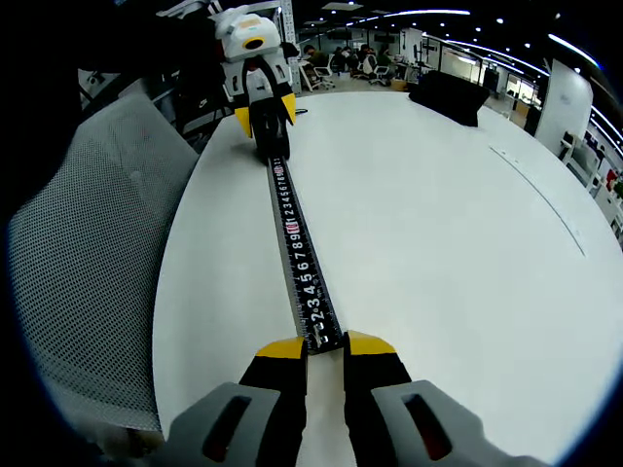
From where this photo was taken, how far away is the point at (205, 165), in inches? about 11.8 inches
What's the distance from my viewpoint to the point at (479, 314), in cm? about 12.0 centimetres
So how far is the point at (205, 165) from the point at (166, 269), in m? about 0.206 metres
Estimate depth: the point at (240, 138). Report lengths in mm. about 354 millimetres
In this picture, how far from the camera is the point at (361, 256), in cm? about 16.6 centimetres
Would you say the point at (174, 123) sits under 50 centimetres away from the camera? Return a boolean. false
